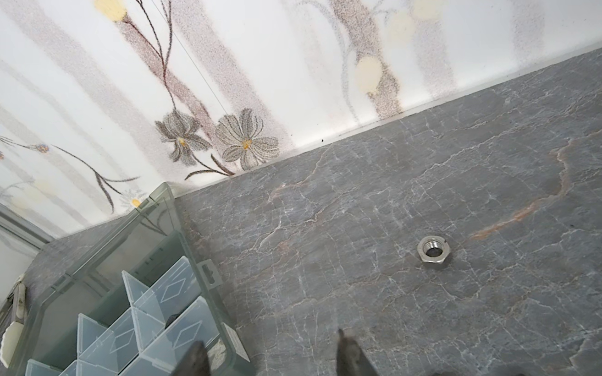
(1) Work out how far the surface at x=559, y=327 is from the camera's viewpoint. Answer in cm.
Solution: 22.1 cm.
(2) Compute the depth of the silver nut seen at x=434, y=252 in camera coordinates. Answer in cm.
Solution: 28.5 cm.
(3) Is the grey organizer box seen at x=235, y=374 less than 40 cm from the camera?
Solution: Yes.
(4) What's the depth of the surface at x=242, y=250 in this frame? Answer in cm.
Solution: 38.4 cm.
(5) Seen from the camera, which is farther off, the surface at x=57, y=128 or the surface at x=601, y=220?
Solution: The surface at x=57, y=128.
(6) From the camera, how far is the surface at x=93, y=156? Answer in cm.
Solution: 53.0 cm.
